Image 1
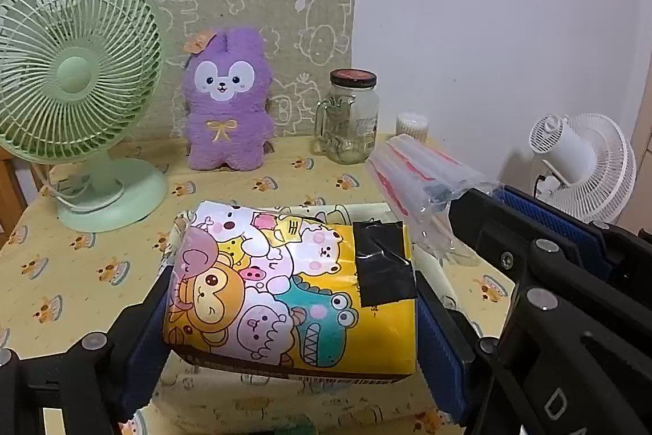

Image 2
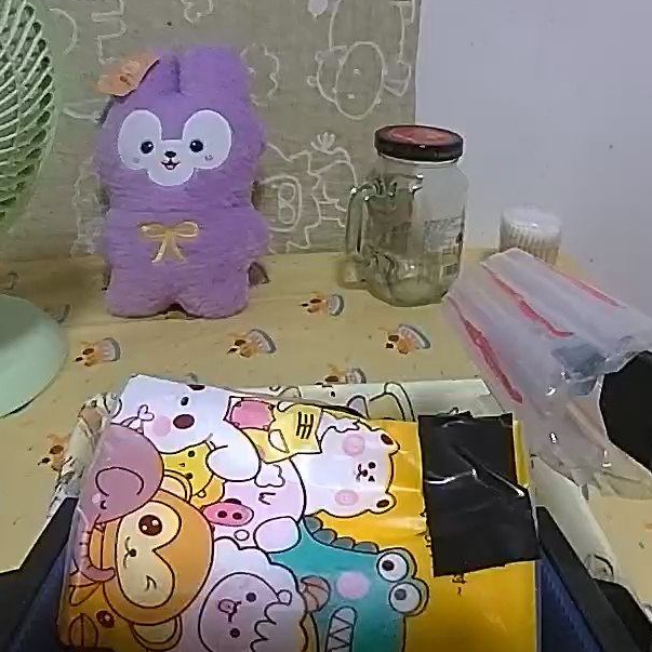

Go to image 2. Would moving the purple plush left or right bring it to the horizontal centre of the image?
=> right
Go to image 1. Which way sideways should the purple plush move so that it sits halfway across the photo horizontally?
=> right
